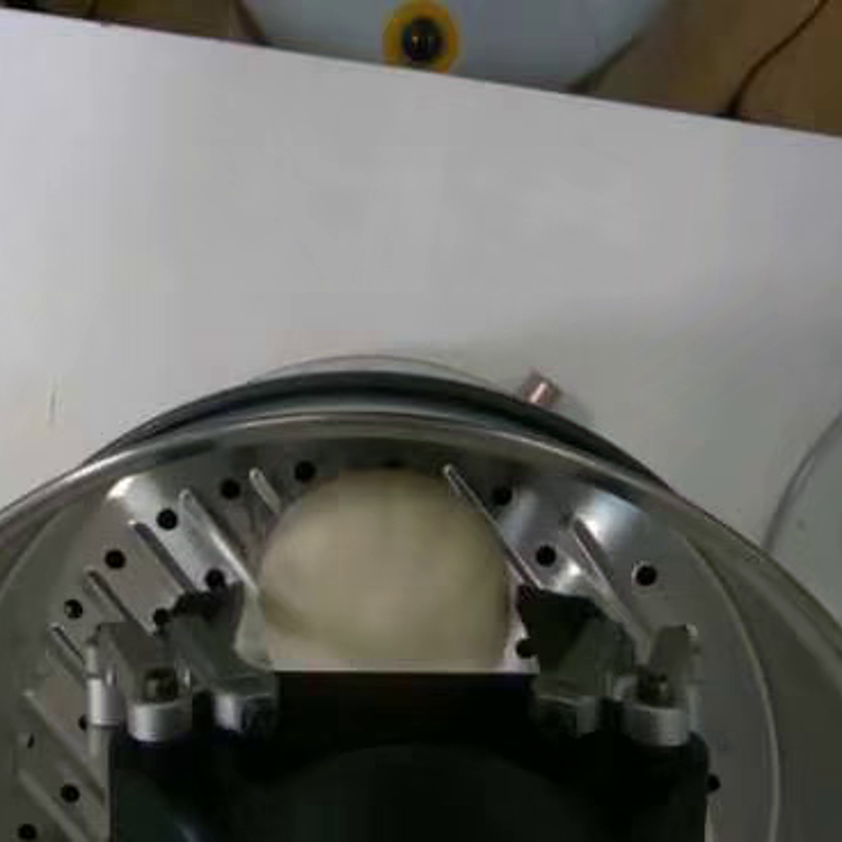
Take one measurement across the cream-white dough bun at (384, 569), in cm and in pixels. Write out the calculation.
True span ≈ 7.3 cm
Edge pixels: (259, 569), (509, 569)
Span in the image = 509 − 259 = 250 px
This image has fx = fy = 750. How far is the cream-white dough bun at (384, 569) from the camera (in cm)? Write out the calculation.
Depth = focal length × true span ÷ span in the image = 750 × 7.3 ÷ 250 = 21.9 cm
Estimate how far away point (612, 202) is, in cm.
36.7
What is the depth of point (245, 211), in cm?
37.1
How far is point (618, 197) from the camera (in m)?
0.366
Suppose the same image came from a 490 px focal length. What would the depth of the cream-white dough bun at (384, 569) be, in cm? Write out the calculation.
Depth = focal length × true span ÷ span in the image = 490 × 7.3 ÷ 250 = 14.3 cm
